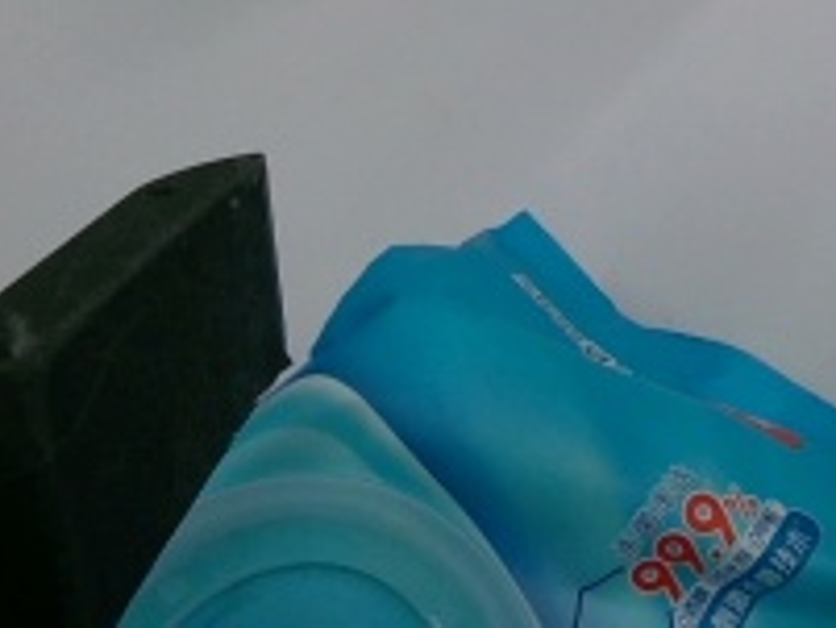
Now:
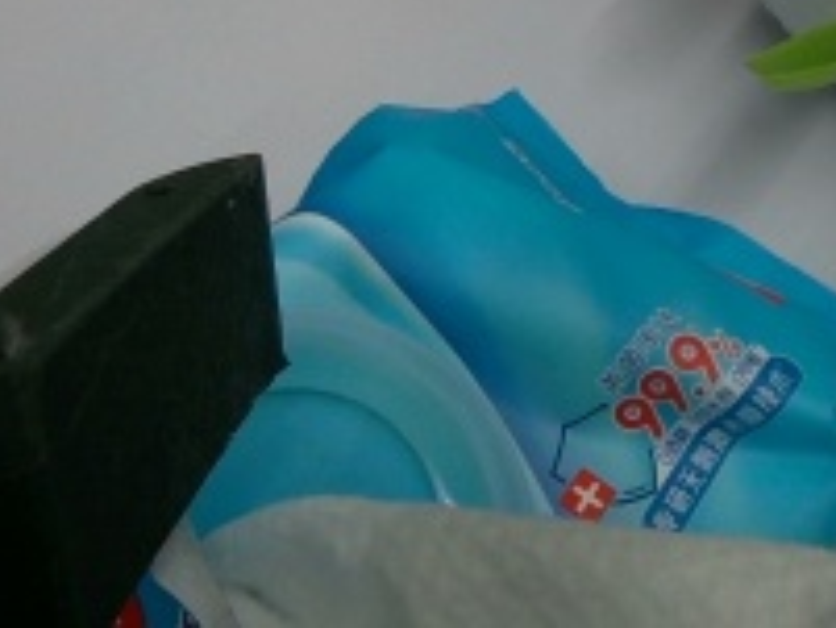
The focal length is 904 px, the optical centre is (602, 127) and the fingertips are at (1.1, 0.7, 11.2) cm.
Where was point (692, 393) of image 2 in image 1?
[709, 555]
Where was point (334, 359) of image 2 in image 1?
[346, 529]
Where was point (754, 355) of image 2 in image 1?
[771, 512]
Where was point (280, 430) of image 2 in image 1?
[292, 603]
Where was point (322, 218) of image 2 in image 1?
[331, 380]
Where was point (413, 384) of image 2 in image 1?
[429, 557]
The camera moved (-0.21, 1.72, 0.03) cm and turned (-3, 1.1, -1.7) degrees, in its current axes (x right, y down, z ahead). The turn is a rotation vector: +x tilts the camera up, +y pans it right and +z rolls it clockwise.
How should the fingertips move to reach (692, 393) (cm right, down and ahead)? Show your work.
Match in image 1: (709, 555)
Lens distortion: small
Corrected for the turn = (709, 555) rotated by (3, -1.1, 1.7) degrees = (677, 500)
Disparity in y = 500 - 393 = 107 px
Pixels from centre = 500 - 127 = 373 px
Depth = (focal length * move down - pixels from centre * move ahead) / disparity = (904 * 1.72 - 373 * 0.03) / 107 = (1554.88 - 11.19) / 107 = 1543.69 / 107 = 14.4 cm
Right of the camera = (x - centre x) * depth / focal length = (692 - 602) * 14.4 / 904 = 1.4 cm
Down from the camera = (y - centre y) * depth / focal length = (393 - 127) * 14.4 / 904 = 4.2 cm
From the fingertips = (right, down, depth) - fingertips = (1.4, 4.2, 14.4) - (1.1, 0.7, 11.2) = (0.3, 3.5, 3.2) cm
Would closing now pinch that exact spot? no
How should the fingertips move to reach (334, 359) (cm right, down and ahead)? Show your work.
Match in image 1: (346, 529)
Lens distortion: small
Corrected for the turn = (346, 529) rotated by (3, -1.1, 1.7) degrees = (322, 468)
Disparity in y = 468 - 359 = 109 px
Pixels from centre = 468 - 127 = 341 px
Depth = (focal length * move down - pixels from centre * move ahead) / disparity = (904 * 1.72 - 341 * 0.03) / 109 = (1554.88 - 10.23) / 109 = 1544.65 / 109 = 14.2 cm
Right of the camera = (x - centre x) * depth / focal length = (334 - 602) * 14.2 / 904 = -4.2 cm
Down from the camera = (y - centre y) * depth / focal length = (359 - 127) * 14.2 / 904 = 3.6 cm
From the fingertips = (right, down, depth) - fingertips = (-4.2, 3.6, 14.2) - (1.1, 0.7, 11.2) = (-5.3, 2.9, 3.0) cm
Would closing now pinch that exact spot? no
